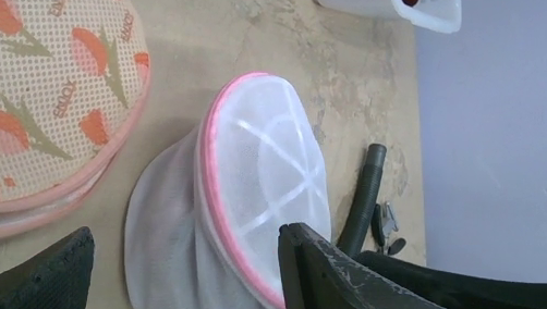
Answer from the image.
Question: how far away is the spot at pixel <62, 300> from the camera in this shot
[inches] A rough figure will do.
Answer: around 4 inches

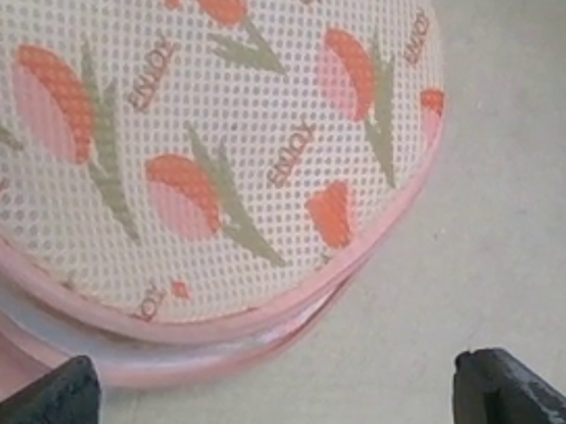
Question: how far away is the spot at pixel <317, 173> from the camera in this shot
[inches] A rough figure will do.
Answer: around 11 inches

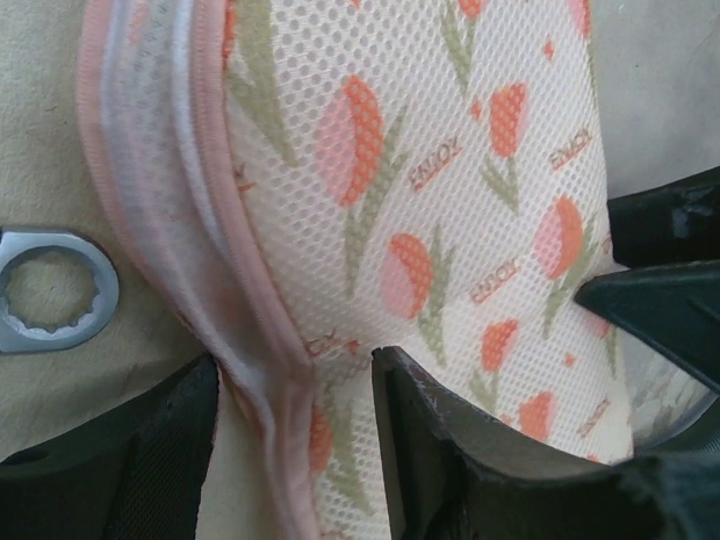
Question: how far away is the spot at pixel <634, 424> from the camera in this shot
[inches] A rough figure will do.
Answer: around 13 inches

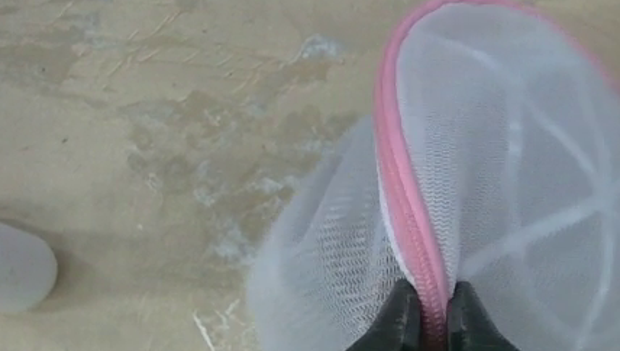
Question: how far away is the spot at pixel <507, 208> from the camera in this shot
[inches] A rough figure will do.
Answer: around 6 inches

